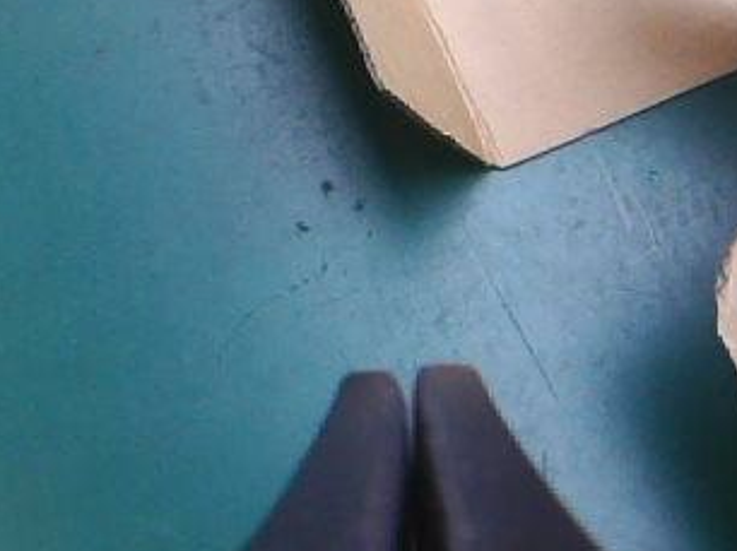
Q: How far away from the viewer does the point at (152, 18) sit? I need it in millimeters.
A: Around 343 mm.
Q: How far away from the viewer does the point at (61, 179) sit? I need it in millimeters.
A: Around 335 mm.
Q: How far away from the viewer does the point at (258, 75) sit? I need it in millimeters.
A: Around 338 mm.
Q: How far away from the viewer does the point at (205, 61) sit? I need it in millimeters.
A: Around 339 mm.
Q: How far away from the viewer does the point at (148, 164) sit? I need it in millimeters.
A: Around 334 mm.
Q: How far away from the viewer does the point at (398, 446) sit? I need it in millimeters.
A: Around 101 mm.
